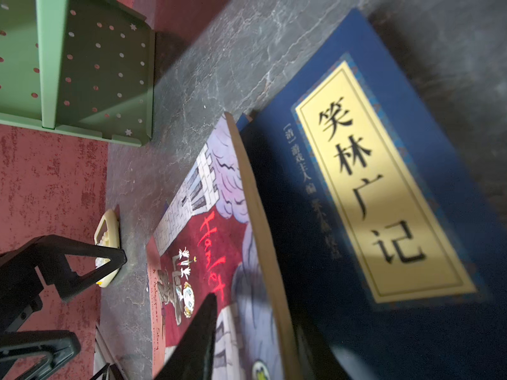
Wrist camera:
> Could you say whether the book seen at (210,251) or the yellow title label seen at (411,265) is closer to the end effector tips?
the book
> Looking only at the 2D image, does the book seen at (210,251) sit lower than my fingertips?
no
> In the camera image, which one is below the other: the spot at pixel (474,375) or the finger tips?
the spot at pixel (474,375)
